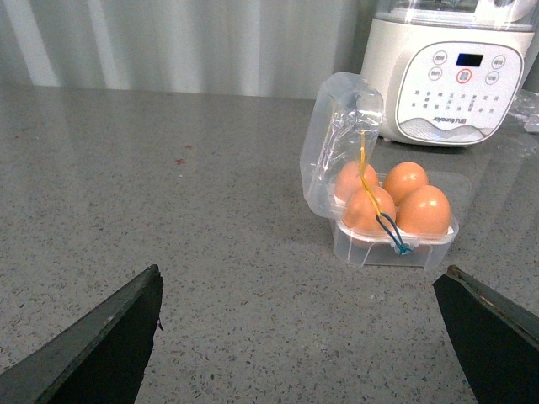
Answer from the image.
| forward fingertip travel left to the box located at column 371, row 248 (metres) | 0.132 |
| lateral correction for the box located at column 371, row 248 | right |
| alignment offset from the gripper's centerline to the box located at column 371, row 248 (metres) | 0.071 to the right, 0.089 down |
